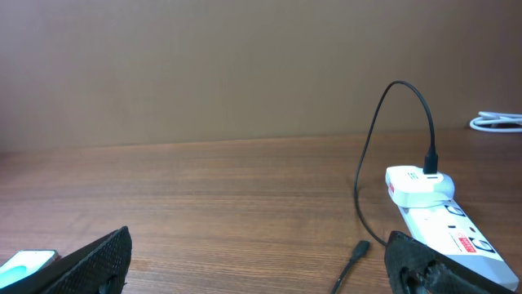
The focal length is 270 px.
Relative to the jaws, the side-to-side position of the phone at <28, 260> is 12.5 in to the left.
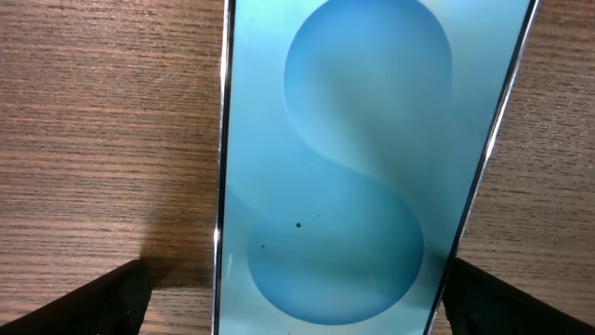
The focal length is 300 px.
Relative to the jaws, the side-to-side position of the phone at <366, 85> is 0.7 in to the right.
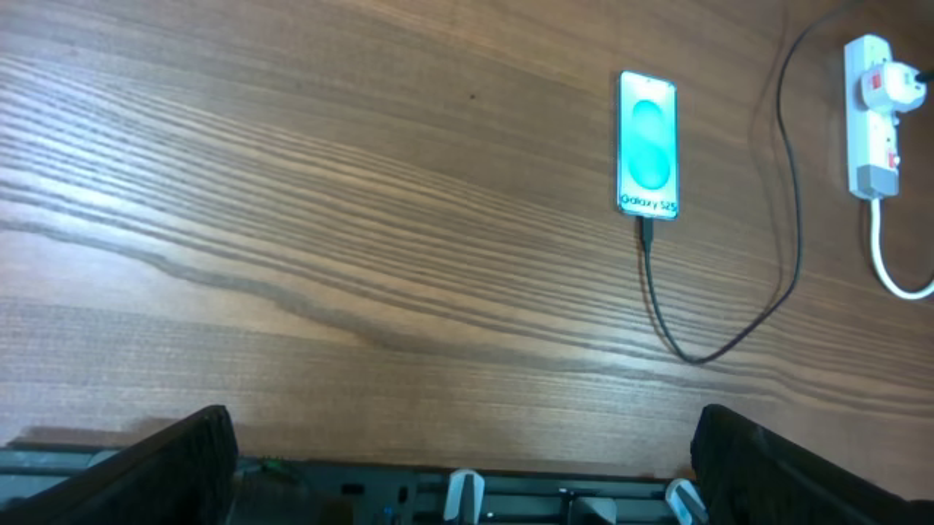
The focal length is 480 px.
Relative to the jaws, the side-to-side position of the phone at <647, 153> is 6.9 in to the right.
